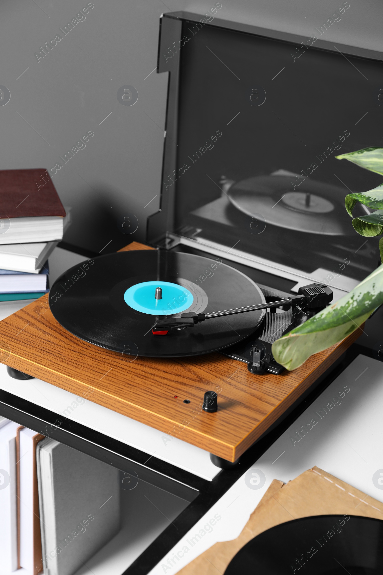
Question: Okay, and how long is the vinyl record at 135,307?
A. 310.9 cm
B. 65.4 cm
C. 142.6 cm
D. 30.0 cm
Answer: D

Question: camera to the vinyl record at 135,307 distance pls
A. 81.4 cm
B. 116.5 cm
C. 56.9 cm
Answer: B

